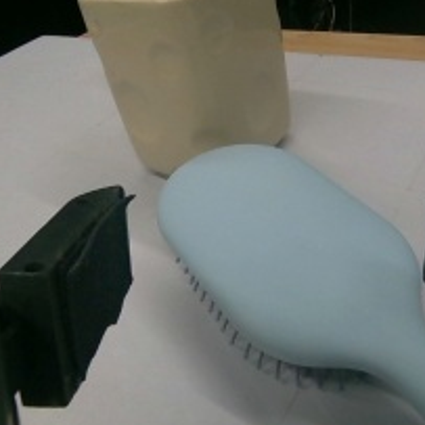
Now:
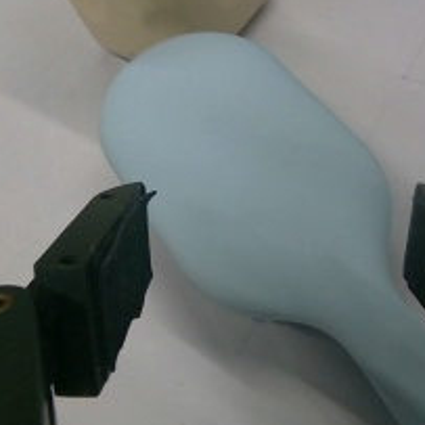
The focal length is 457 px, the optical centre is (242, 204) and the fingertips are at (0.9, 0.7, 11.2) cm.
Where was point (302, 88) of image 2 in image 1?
[331, 181]
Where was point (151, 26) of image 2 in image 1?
[197, 143]
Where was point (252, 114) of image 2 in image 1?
[291, 194]
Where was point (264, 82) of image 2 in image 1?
[300, 173]
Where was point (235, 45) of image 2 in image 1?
[269, 151]
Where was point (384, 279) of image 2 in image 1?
[423, 321]
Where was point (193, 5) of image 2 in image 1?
[233, 127]
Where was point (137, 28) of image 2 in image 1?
[185, 144]
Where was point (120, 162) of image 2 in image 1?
[170, 231]
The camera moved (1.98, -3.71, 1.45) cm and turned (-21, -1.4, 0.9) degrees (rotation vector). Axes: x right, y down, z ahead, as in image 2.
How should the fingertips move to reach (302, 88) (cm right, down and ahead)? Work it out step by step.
Same point in image 1: (331, 181)
Lens distortion: small
Corrected for the turn = (331, 181) rotated by (21, 1.4, -0.9) degrees = (350, -1)
Parallax in y = -1 − 88 = -89 px
Pixels from centre = -1 − 204 = -205 px
Depth = (focal length × move down − pixels from centre × move ahead) / parallax = (457 × (-3.71) − (-205) × 1.45) / (-89) = (-1695.47 − (-297.25)) / (-89) = -1398.22 / (-89) = 15.7 cm
Right of the camera = (x − centre x) × depth / focal length = (302 − 242) × 15.7 / 457 = 2.1 cm
Down from the camera = (y − centre y) × depth / focal length = (88 − 204) × 15.7 / 457 = -4.0 cm
Offset = (right, down, depth) − fingertips = (2.1, -4.0, 15.7) − (0.9, 0.7, 11.2) = (1.2, -4.7, 4.5) cm
Between the fingers? no
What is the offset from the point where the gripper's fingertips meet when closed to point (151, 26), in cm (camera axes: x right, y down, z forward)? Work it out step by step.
Same point in image 1: (197, 143)
Lens distortion: small
Corrected for the turn = (197, 143) rotated by (21, 1.4, -0.9) degrees = (201, -44)
Parallax in y = -44 − 26 = -70 px
Pixels from centre = -44 − 204 = -248 px
Depth = (focal length × move down − pixels from centre × move ahead) / parallax = (457 × (-3.71) − (-248) × 1.45) / (-70) = (-1695.47 − (-359.6)) / (-70) = -1335.87 / (-70) = 19.1 cm
Right of the camera = (x − centre x) × depth / focal length = (151 − 242) × 19.1 / 457 = -3.8 cm
Down from the camera = (y − centre y) × depth / focal length = (26 − 204) × 19.1 / 457 = -7.4 cm
Offset = (right, down, depth) − fingertips = (-3.8, -7.4, 19.1) − (0.9, 0.7, 11.2) = (-4.7, -8.1, 7.9) cm
Between the fingers? no
